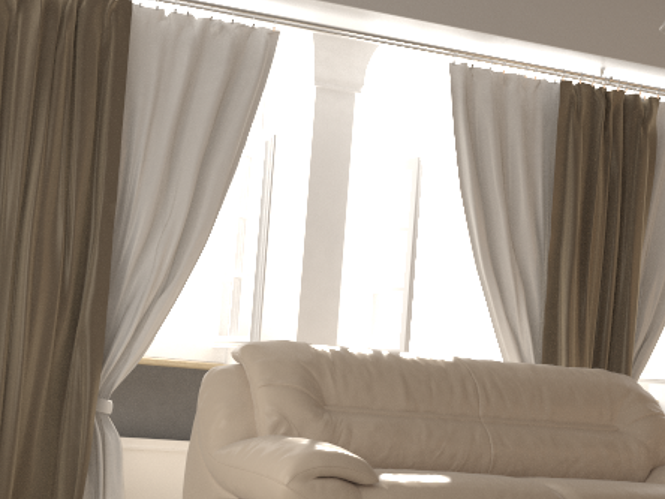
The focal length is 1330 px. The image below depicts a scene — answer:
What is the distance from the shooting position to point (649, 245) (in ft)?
21.1

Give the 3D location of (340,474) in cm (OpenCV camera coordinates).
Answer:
(3, 69, 409)

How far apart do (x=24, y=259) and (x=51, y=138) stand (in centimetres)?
48

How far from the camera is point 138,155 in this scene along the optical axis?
17.4 ft

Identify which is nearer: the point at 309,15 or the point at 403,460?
the point at 403,460

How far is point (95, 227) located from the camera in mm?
5193

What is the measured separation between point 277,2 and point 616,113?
173 centimetres

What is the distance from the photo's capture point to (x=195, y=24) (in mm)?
5430

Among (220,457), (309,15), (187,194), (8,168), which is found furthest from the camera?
(309,15)

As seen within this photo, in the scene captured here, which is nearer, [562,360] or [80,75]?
[80,75]

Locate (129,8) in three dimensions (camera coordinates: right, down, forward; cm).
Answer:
(-80, -95, 524)

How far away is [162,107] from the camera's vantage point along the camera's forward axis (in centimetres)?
534

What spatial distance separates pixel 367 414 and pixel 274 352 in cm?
40

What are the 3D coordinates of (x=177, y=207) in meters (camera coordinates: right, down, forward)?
(-0.63, -0.17, 5.34)

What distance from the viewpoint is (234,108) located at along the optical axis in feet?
18.0

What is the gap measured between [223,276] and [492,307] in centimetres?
122

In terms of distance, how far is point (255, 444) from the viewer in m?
4.35

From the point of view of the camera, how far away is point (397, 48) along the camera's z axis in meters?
6.17

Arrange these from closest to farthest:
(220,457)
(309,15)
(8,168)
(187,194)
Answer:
(220,457)
(8,168)
(187,194)
(309,15)

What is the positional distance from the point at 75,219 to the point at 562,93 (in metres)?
2.34

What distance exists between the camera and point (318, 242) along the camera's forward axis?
19.7 feet

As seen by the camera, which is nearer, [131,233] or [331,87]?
[131,233]

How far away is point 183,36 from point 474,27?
1.27 m
